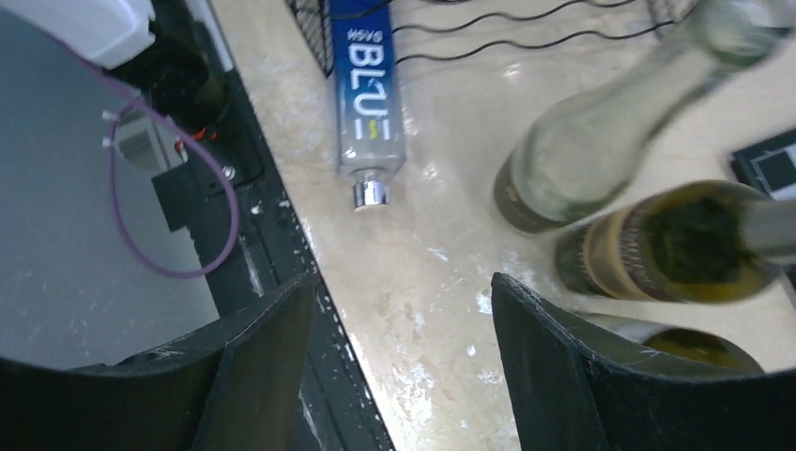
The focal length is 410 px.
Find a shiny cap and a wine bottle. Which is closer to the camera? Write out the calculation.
Shiny cap: at (369, 190), depth: about 37.3 cm
Wine bottle: at (695, 246), depth: about 22.0 cm
Comparison: 22.0 < 37.3
Answer: wine bottle
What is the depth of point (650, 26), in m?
0.445
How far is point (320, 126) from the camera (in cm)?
44.7
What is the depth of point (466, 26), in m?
0.453
